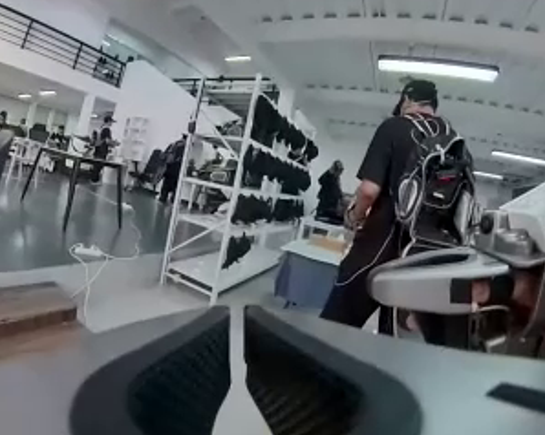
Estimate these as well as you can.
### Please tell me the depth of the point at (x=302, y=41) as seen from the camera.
The camera is 2523 mm from the point at (x=302, y=41).

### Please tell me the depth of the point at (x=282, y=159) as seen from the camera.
The camera is 2792 mm from the point at (x=282, y=159).

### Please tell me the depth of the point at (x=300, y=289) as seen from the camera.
The camera is 2176 mm from the point at (x=300, y=289).

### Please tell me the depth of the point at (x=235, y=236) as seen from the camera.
The camera is 2288 mm from the point at (x=235, y=236).

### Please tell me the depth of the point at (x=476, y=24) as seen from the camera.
The camera is 1802 mm from the point at (x=476, y=24).

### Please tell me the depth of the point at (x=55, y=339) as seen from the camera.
The camera is 1143 mm from the point at (x=55, y=339).

